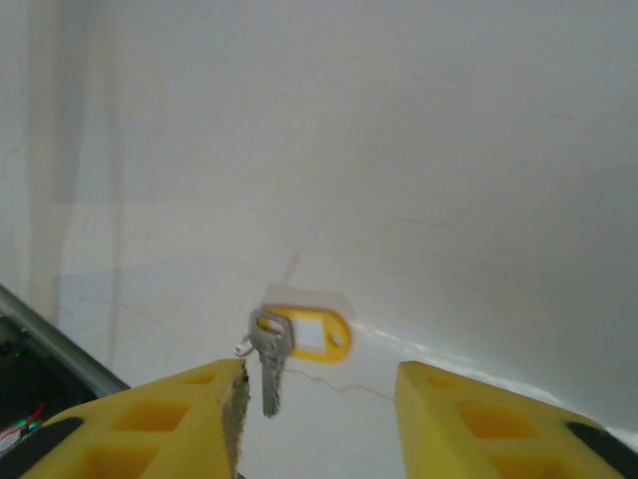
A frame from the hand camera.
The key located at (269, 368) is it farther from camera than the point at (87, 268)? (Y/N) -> N
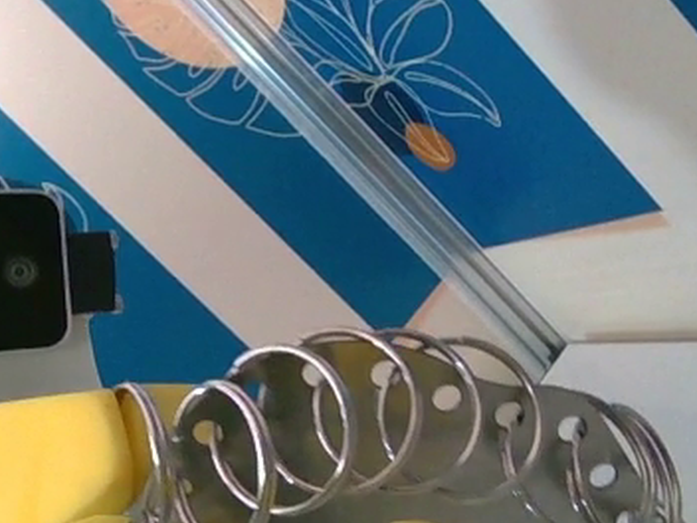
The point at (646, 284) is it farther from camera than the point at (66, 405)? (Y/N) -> Y
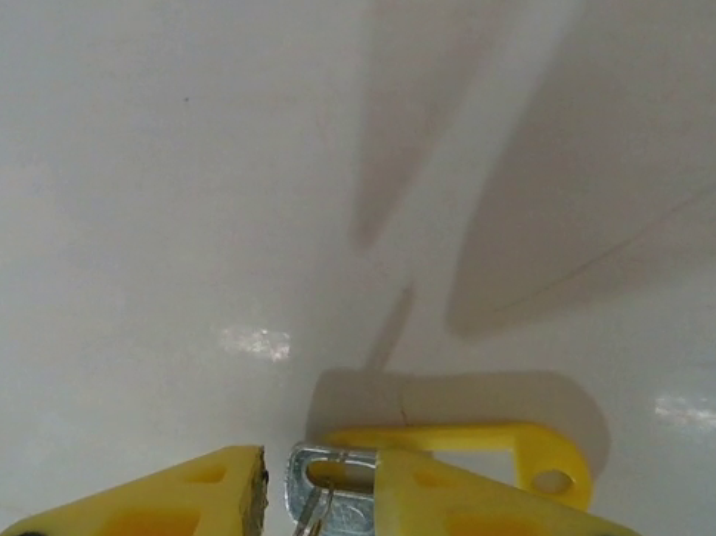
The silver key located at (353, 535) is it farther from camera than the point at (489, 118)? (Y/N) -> Y
